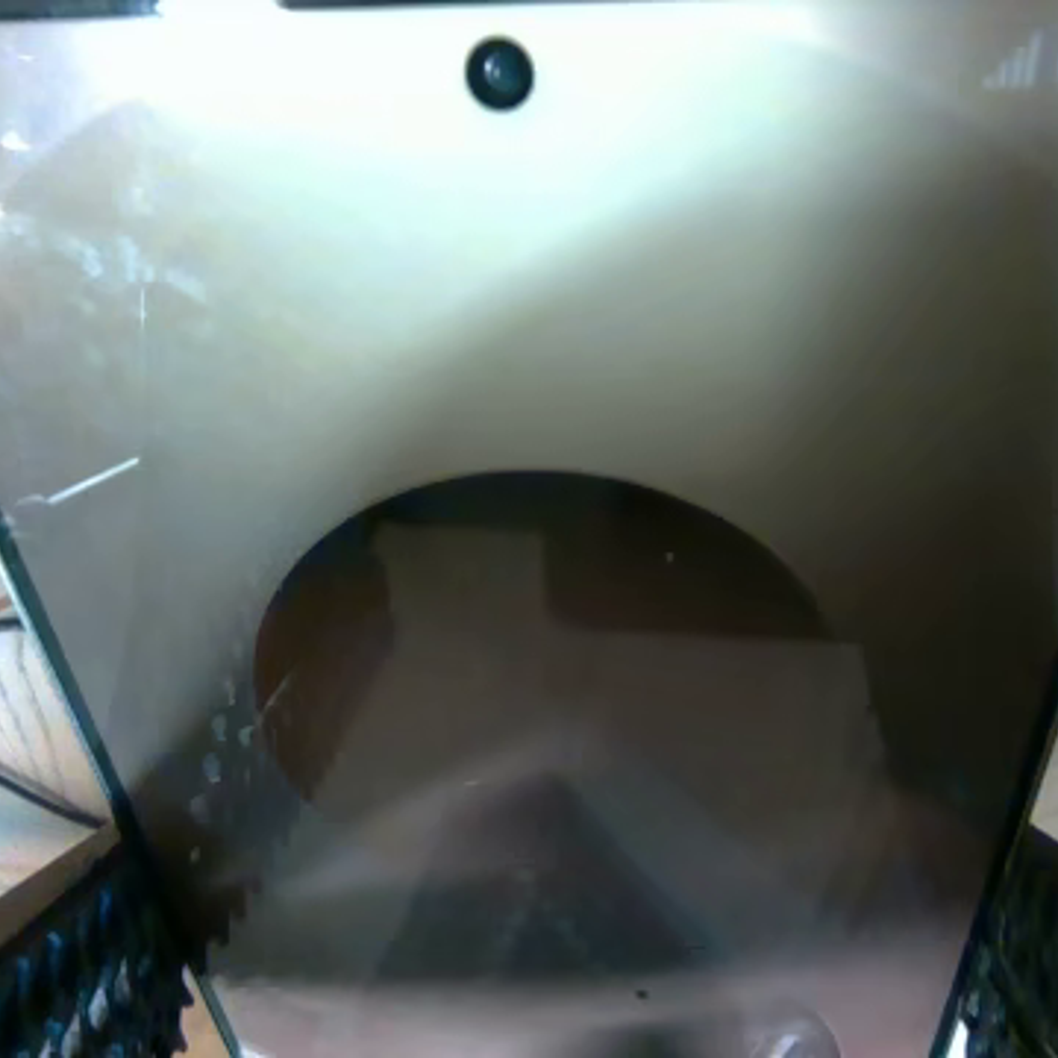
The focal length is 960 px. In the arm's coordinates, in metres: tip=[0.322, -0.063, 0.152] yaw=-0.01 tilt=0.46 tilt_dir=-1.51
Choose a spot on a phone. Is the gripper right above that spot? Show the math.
Phone: pixel (539, 362)
Spot straight below the gripper: (582, 868)
Error right in the picture ~ -0.002 m
Error up in the picture ~ 0.048 m
Picture right, in the arm's axes = (cos(yaw), sin(yaw)) = (cos(-0.01), sin(-0.01)) = (1.000, -0.010)
Picture up, in the arm's axes = (-sin(yaw), cos(yaw)) = (0.010, 1.000)
Move = error right * picture right + error up * picture up = -0.002 * (1.000, -0.010) + 0.048 * (0.010, 1.000) = (-0.002, 0.048) m
Target = tip + move = (0.322, -0.063) + (-0.002, 0.048) = (0.320, -0.015) m
Length of the move = sqrt((-0.002)**2 + 0.048**2) = 0.048 m
Lined up (within 0.02 m)? 0.048 >= 0.02, so no
